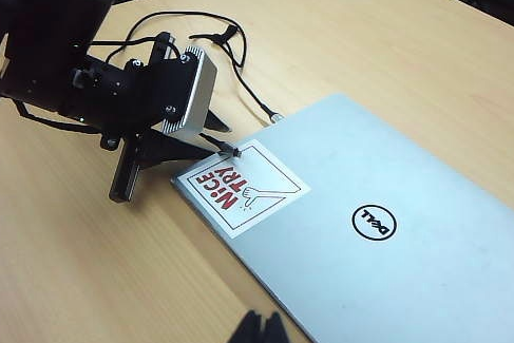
**From the camera's point of view, which way should the gripper move to get away from the round Dell logo, right or left?**
left

**Which side of the image centre has room free of the round Dell logo, left or right?**
left

**Looking through the wrist camera, on which side of the gripper would you find the laptop: left or right?**
right

